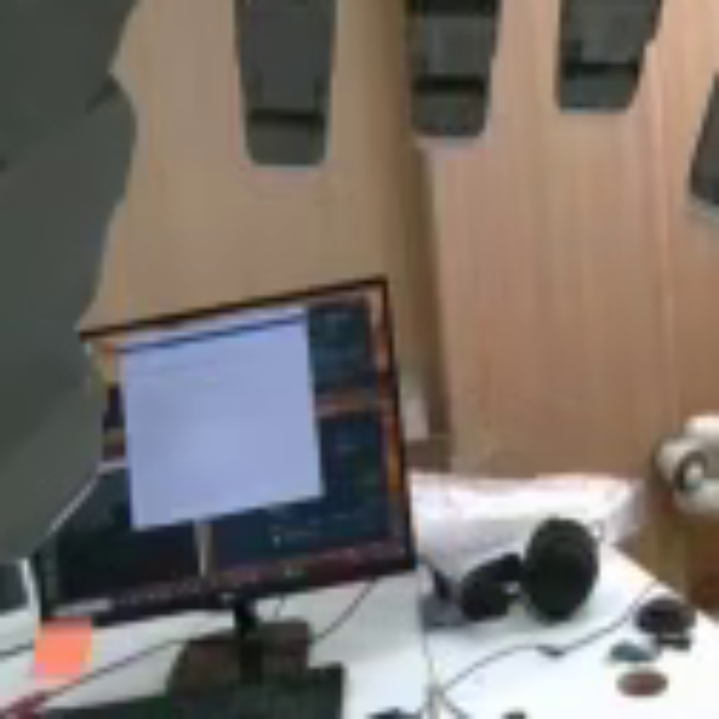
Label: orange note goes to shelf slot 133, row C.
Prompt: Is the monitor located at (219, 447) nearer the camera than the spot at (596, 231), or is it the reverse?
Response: the monitor located at (219, 447)

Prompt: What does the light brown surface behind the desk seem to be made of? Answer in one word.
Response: Wood

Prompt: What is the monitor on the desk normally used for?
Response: It is used to display what a computer is showing.

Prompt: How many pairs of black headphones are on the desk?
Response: There is one pair of black headphones.

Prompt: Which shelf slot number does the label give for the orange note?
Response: The label gives shelf slot 133.

